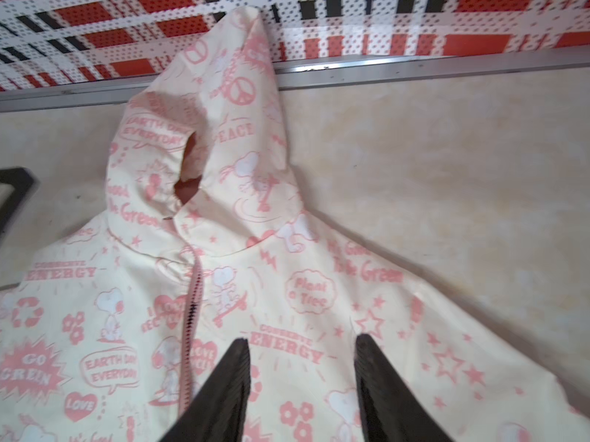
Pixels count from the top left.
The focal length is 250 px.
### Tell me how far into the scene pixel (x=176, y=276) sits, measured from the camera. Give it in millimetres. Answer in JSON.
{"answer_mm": 271}

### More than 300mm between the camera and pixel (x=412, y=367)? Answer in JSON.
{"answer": false}

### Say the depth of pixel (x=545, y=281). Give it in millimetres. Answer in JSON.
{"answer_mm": 219}

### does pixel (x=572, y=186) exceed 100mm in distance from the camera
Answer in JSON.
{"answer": true}

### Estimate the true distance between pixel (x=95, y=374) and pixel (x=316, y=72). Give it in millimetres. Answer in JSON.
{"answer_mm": 407}

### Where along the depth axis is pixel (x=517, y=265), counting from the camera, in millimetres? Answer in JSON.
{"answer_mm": 226}

